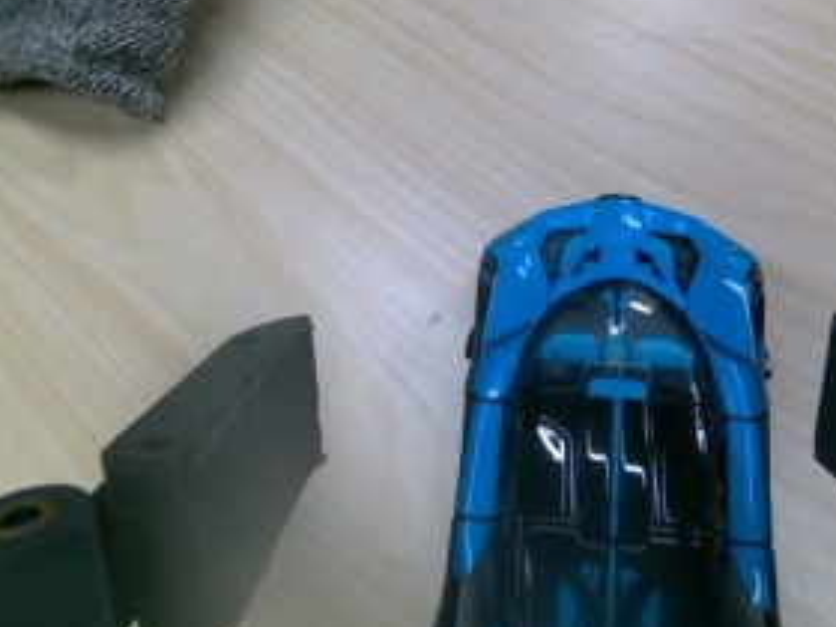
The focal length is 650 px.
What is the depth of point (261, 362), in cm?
8.1
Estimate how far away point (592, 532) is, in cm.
11.8
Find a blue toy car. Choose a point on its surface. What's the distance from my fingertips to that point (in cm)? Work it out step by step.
Where the fingertips would meet: at (560, 347), depth: about 11.2 cm
Blue toy car: at (613, 556), depth: about 11.6 cm
Forward = object depth - fingertip depth = 11.6 - 11.2 = 0.4 cm
Right of the fingertips: about 1.0 cm
Down from the fingertips: about 3.8 cm
Total distance = sqrt(forward^2 + right^2 + down^2) = sqrt(0.4^2 + 1.0^2 + 3.8^2) = 3.9 cm
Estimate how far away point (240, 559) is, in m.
0.073
